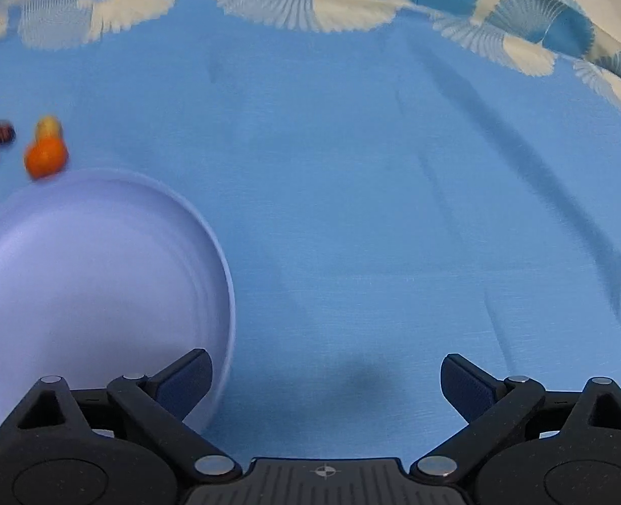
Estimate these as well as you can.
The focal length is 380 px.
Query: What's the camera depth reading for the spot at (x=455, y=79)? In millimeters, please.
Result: 394 millimeters from the camera.
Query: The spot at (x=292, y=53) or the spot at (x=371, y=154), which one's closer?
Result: The spot at (x=371, y=154) sits closer.
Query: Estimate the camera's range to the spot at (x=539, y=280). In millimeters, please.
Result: It's about 250 millimeters away.
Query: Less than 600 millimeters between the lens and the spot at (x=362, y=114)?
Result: Yes.
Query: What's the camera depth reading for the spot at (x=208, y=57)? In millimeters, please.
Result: It's about 340 millimeters away.
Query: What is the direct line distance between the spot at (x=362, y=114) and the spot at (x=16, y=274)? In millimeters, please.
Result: Approximately 301 millimeters.
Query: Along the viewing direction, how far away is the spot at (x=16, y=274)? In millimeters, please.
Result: The depth is 187 millimeters.
